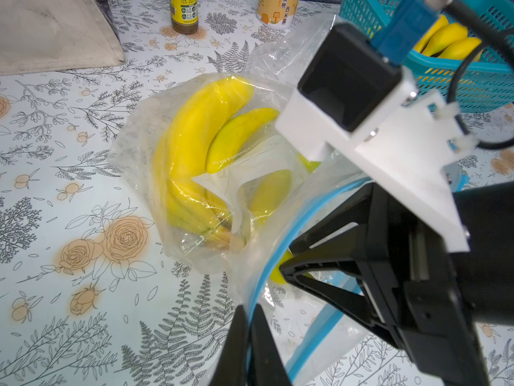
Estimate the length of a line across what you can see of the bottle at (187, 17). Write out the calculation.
Physical size ≈ 4.4 cm
Opposite edges: (170, 17), (198, 17)
Apparent size = 198 - 170 = 28 px
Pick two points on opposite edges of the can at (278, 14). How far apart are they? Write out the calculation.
Physical size ≈ 7.1 cm
Opposite edges: (257, 14), (294, 14)
Apparent size = 294 - 257 = 37 px
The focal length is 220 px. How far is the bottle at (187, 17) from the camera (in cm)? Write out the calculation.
Distance = focal length · physical size / apparent size = 220 · 4.4 / 28 = 34.6 cm
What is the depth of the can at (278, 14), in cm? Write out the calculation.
Distance = focal length · physical size / apparent size = 220 · 7.1 / 37 = 42.2 cm
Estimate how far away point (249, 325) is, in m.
0.08
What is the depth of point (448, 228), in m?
0.09
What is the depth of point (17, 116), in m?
0.25
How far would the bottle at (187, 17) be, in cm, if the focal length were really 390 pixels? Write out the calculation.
Distance = focal length · physical size / apparent size = 390 · 4.4 / 28 = 61.3 cm
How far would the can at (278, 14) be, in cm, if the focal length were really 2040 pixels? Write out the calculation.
Distance = focal length · physical size / apparent size = 2040 · 7.1 / 37 = 391.5 cm
